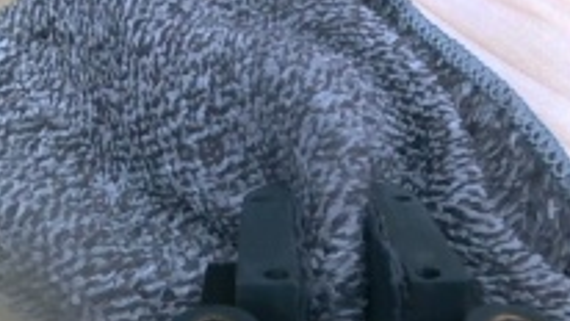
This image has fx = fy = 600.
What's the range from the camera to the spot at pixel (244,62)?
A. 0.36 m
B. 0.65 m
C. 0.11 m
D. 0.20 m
C.
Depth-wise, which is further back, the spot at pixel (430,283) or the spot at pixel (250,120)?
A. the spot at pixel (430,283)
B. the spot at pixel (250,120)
B.
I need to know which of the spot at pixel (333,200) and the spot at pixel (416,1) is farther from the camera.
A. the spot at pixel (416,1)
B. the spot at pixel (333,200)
A.
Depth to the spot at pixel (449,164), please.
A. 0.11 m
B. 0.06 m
A.
